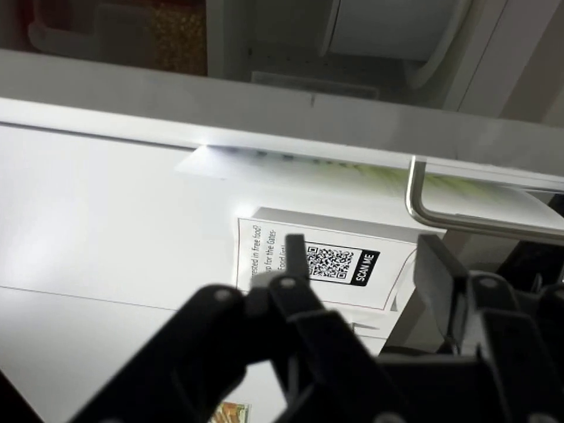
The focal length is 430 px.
camera range to the white sheet @ (338, 268) (inches) = 26
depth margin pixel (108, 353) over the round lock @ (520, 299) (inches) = Not in frame
pixel (311, 86) depth (inches) = 26
